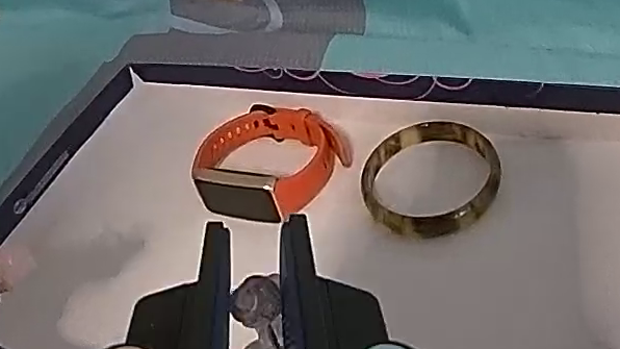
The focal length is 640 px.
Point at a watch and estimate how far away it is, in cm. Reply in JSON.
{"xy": [260, 197], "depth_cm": 27.4}
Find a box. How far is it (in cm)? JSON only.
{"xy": [544, 300], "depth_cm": 20.7}
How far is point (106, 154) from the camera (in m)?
0.355
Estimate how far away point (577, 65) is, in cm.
29.8
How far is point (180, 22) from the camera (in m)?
0.497
